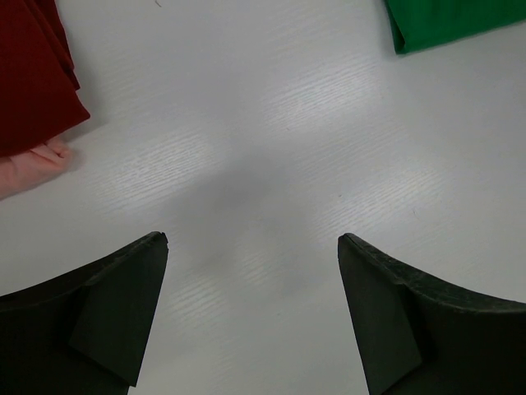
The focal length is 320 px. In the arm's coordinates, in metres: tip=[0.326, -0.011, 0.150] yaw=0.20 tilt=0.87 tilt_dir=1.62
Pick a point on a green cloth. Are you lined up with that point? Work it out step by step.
Green cloth: pixel (422, 24)
Spot straight below the gripper: (233, 215)
Gap right in the image ≈ 0.176 m
Gap up in the image ≈ 0.173 m
Image right, in the arm's axes = (cos(yaw), sin(yaw)) = (cos(0.20), sin(0.20)) = (0.980, 0.199)
Image up, in the arm's axes = (-sin(yaw), cos(yaw)) = (-0.199, 0.980)
Move = gap right * image right + gap up * image up = 0.176 * (0.980, 0.199) + 0.173 * (-0.199, 0.980) = (0.138, 0.205) m
Goal = tip + move = (0.326, -0.011) + (0.138, 0.205) = (0.464, 0.194) m
Distance to move = sqrt(0.138^2 + 0.205^2) = 0.247 m
Lined up (within 0.02 m)? 0.247 >= 0.02, so no
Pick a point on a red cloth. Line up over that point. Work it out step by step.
Red cloth: pixel (41, 106)
Spot straight below the gripper: (233, 215)
Gap right in the image ≈ -0.131 m
Gap up in the image ≈ 0.080 m
Image right, in the arm's axes = (cos(yaw), sin(yaw)) = (cos(0.20), sin(0.20)) = (0.980, 0.199)
Image up, in the arm's axes = (-sin(yaw), cos(yaw)) = (-0.199, 0.980)
Move = gap right * image right + gap up * image up = -0.131 * (0.980, 0.199) + 0.080 * (-0.199, 0.980) = (-0.144, 0.052) m
Goal = tip + move = (0.326, -0.011) + (-0.144, 0.052) = (0.182, 0.041) m
Distance to move = sqrt((-0.144)^2 + 0.052^2) = 0.153 m
Lined up before moving (within 0.02 m)? 0.153 >= 0.02, so no
